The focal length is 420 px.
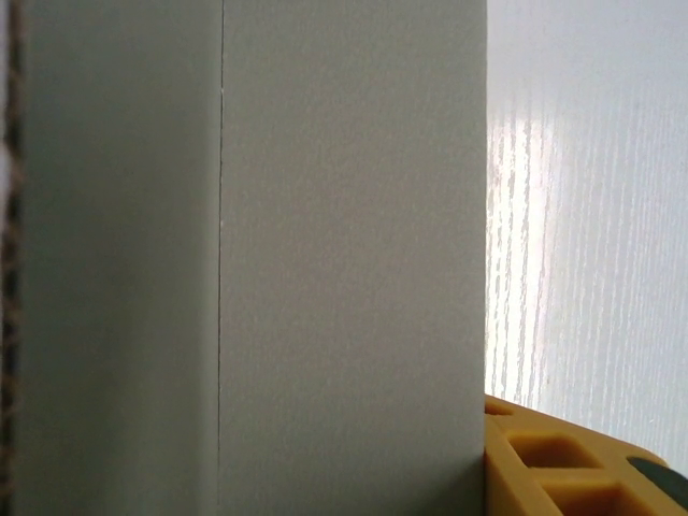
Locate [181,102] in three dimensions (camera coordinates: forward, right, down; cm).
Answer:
(6.2, -2.3, -2.3)

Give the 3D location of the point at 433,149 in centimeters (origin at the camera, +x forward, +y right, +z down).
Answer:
(6.6, 1.5, -1.7)

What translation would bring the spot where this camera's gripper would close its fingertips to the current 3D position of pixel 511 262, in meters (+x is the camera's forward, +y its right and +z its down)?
(0.080, 0.068, -0.033)

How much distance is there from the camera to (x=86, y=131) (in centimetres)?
6.1

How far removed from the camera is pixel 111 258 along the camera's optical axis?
0.06 meters

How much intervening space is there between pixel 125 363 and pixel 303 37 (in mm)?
56

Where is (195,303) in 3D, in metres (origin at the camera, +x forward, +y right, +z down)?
(0.062, -0.021, 0.007)

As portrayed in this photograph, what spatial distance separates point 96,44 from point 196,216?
2.9 cm

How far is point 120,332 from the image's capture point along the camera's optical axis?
0.203ft

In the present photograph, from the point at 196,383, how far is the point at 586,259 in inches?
6.70

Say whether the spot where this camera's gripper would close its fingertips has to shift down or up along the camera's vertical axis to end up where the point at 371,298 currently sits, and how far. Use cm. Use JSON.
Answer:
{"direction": "up", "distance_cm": 2.8}

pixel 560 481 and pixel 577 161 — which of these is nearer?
pixel 560 481

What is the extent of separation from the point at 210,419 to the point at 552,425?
57mm

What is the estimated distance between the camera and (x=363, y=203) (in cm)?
6.4

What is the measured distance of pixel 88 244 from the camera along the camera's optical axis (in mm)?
62

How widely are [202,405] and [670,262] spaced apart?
0.20m

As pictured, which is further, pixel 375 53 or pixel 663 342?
pixel 663 342

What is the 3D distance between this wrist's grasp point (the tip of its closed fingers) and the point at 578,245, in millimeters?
135

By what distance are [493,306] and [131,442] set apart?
0.477ft

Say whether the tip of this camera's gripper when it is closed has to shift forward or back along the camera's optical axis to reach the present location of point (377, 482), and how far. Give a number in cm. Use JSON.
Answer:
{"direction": "back", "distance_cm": 3.0}

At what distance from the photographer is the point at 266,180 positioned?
0.06 m

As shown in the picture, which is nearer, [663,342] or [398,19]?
[398,19]

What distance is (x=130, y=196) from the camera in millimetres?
62

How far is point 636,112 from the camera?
0.18 metres

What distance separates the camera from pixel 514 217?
17.4 centimetres
